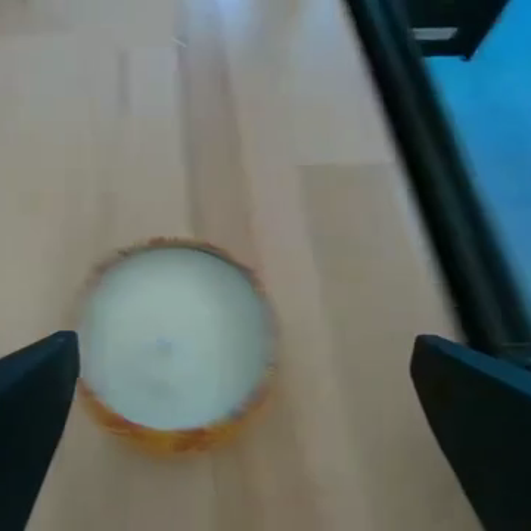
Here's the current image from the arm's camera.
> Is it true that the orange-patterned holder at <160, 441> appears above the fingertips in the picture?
No
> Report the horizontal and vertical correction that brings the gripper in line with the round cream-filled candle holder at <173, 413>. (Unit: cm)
Left by 1.7 cm, then down by 2.3 cm
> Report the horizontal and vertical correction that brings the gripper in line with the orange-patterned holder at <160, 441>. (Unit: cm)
Left by 2.1 cm, then down by 3.1 cm
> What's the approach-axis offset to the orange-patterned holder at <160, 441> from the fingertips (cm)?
Around 0.8 cm
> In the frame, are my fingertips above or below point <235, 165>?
Below
